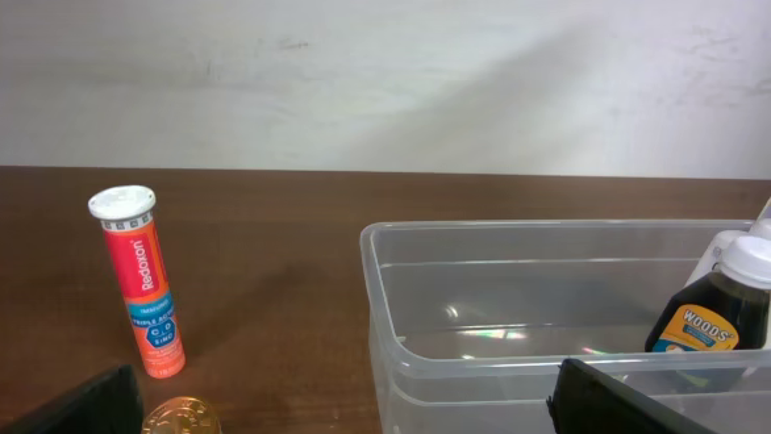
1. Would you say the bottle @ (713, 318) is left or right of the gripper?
right
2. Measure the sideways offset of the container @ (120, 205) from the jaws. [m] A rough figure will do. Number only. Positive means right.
-0.13
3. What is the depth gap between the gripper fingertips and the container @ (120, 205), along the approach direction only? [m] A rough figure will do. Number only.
0.15
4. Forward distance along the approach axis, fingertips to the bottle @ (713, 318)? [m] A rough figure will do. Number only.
0.16
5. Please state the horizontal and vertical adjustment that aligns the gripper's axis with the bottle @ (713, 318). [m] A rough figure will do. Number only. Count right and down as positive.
(0.24, 0.10)
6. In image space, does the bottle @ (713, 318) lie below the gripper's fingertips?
no
